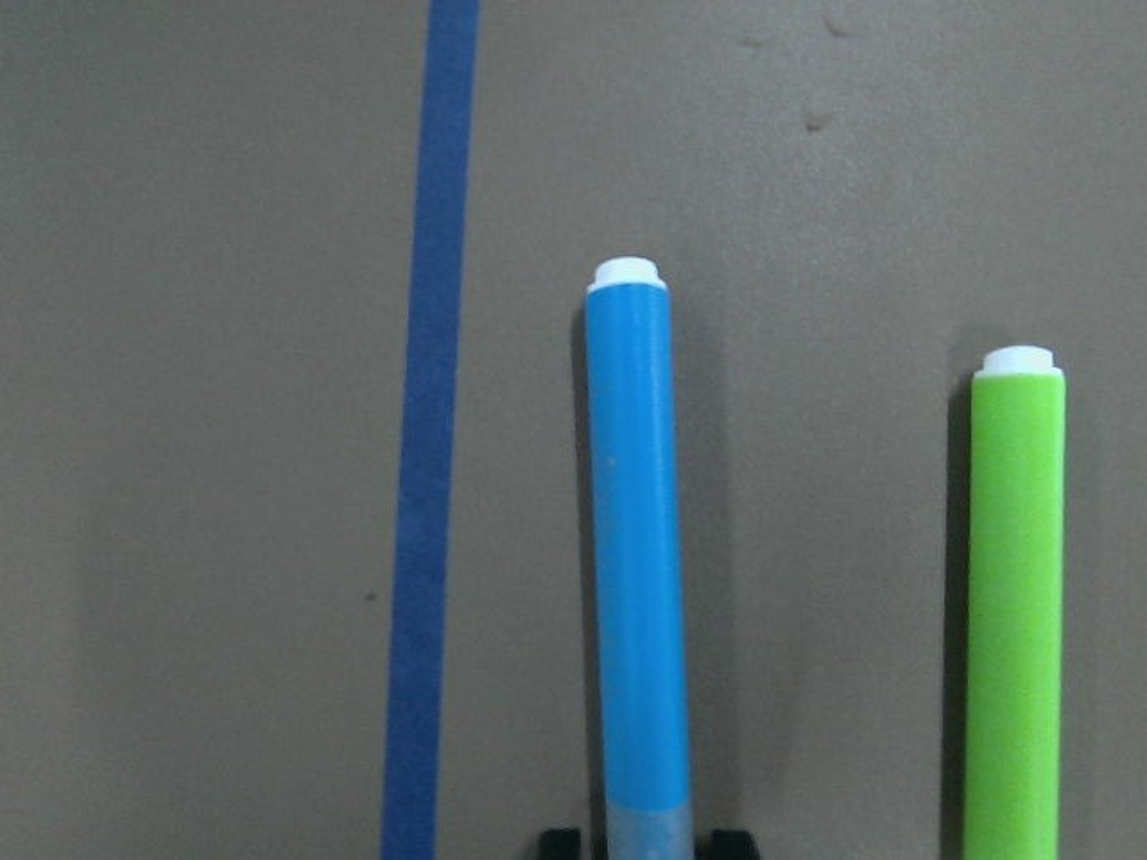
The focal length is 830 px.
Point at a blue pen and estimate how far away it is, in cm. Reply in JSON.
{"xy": [628, 303], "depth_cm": 15.0}
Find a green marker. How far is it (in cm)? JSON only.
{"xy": [1017, 389], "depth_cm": 15.1}
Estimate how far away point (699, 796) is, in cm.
15.6
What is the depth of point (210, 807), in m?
0.154
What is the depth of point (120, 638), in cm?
15.6
